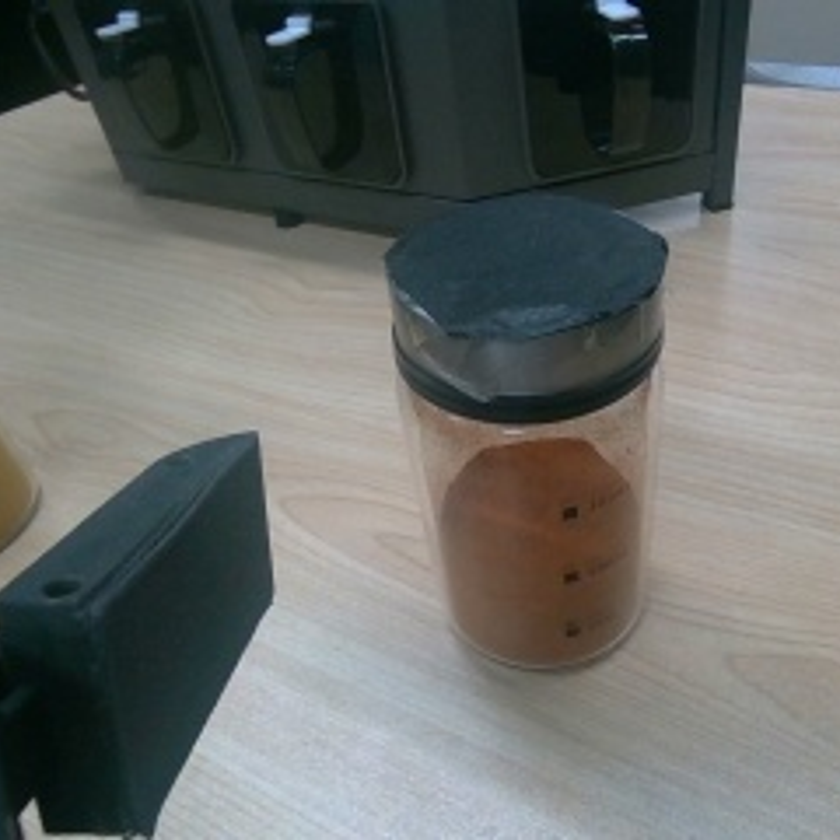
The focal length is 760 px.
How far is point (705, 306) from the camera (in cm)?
35.9
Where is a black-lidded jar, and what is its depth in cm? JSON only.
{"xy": [523, 278], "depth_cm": 15.7}
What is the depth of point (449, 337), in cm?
14.9
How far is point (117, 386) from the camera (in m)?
0.342
